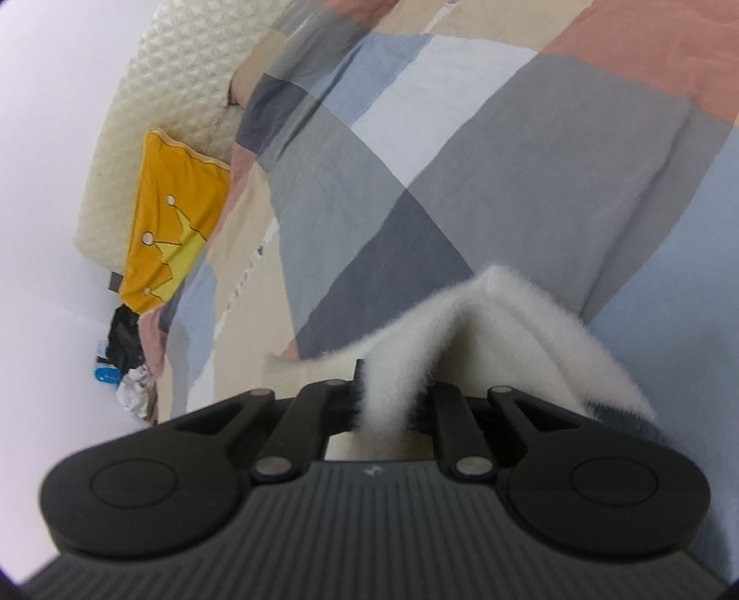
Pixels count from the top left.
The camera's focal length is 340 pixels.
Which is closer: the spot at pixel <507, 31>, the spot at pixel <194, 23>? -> The spot at pixel <507, 31>
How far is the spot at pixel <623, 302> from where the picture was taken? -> 11.3 cm
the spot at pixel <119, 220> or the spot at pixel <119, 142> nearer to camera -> The spot at pixel <119, 142>
